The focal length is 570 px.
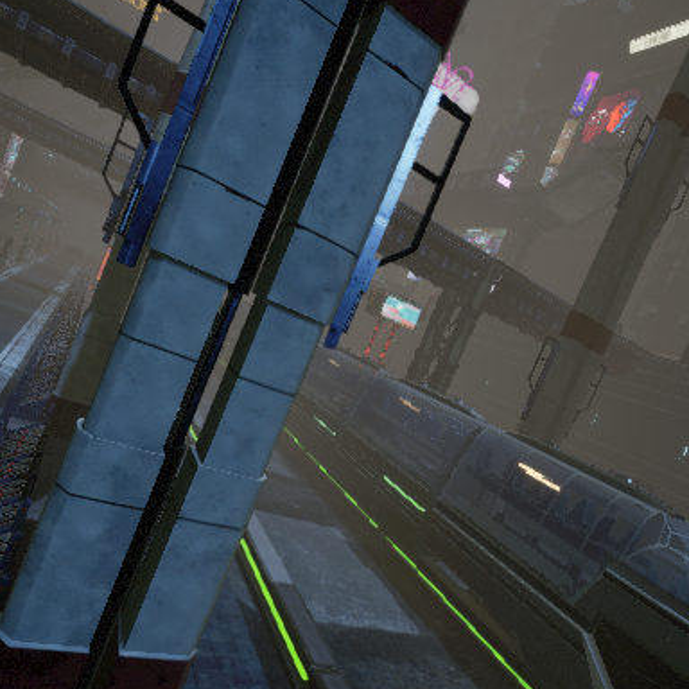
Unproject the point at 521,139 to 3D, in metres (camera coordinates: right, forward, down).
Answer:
(23.47, 76.53, -26.46)

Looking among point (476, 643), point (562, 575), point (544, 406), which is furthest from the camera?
point (544, 406)

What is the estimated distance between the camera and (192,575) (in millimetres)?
6833

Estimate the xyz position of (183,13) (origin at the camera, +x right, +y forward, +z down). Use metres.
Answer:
(-1.54, 6.28, -3.22)

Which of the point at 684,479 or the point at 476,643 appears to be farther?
the point at 684,479

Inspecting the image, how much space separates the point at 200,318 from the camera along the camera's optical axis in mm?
6472

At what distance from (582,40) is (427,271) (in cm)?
6006

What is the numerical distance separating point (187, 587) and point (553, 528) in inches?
396

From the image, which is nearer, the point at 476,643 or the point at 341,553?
the point at 476,643

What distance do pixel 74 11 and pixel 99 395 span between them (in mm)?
20249

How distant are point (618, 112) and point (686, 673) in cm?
6090

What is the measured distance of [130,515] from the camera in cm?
648

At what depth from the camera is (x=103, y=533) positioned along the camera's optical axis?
640cm

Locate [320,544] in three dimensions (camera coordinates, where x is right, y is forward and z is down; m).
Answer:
(-0.77, 18.98, 6.83)

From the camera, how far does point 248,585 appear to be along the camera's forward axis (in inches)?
561

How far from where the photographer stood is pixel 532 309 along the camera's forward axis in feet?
99.5

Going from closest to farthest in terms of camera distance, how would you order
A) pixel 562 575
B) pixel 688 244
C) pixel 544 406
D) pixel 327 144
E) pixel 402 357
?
pixel 327 144 < pixel 562 575 < pixel 544 406 < pixel 688 244 < pixel 402 357

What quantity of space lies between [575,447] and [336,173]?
33.9m

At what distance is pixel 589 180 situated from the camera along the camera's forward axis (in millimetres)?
47710

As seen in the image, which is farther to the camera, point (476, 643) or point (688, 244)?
point (688, 244)

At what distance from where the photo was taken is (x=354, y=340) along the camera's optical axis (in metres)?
71.5

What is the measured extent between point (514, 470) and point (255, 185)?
1266cm

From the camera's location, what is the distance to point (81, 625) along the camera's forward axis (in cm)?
646
